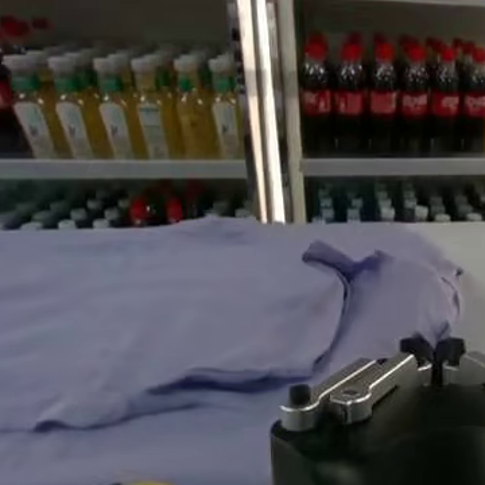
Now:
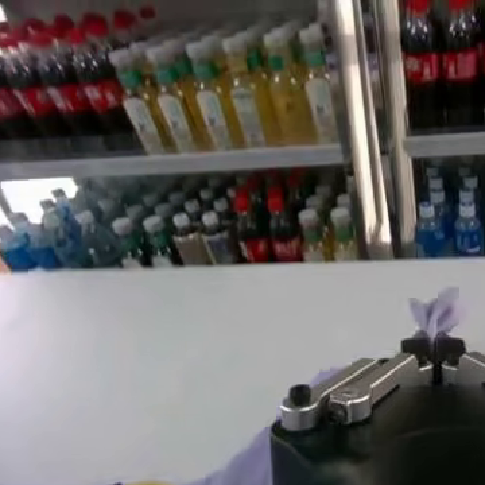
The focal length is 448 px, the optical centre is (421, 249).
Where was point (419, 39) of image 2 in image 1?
[316, 79]
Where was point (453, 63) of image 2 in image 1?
[343, 101]
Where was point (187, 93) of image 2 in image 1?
[88, 103]
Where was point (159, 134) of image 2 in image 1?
[53, 138]
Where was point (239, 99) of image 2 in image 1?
[144, 112]
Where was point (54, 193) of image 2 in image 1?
out of view
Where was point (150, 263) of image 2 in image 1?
hidden
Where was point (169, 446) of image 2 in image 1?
[150, 317]
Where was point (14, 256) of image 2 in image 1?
out of view
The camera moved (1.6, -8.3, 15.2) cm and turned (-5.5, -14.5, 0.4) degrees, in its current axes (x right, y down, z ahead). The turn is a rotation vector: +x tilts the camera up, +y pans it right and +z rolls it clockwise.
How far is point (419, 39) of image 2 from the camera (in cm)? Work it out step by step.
Same point in image 1: (316, 79)
Lens distortion: small
Corrected for the turn = (316, 79) rotated by (5.5, 14.5, -0.4) degrees = (428, 33)
Parallax in x = 428 − 419 = 9 px, too small to triangulate
Depth ≈ 75.6 cm
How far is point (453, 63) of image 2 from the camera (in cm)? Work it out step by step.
Same point in image 1: (343, 101)
Lens distortion: small
Corrected for the turn = (343, 101) rotated by (5.5, 14.5, -0.4) degrees = (455, 54)
Parallax in y = 54 − 63 = -9 px, too small to triangulate
Depth ≈ 77.4 cm
